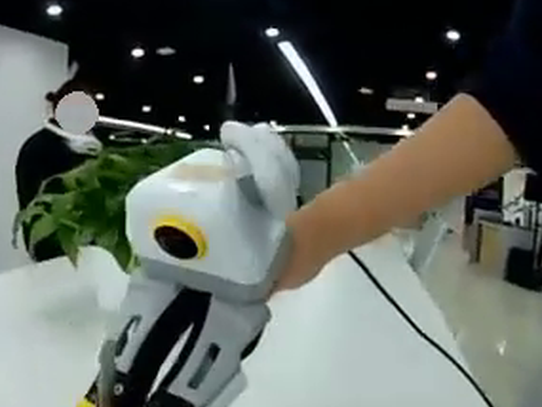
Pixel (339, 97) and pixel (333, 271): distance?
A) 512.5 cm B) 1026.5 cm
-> A) 512.5 cm
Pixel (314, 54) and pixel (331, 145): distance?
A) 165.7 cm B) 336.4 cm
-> A) 165.7 cm
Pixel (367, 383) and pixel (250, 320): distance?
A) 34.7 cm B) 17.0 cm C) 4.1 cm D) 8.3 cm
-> A) 34.7 cm
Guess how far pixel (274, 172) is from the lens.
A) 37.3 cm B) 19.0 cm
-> B) 19.0 cm
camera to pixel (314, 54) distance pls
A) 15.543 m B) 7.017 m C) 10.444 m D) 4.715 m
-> D) 4.715 m
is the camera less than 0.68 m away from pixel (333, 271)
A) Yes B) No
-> B) No
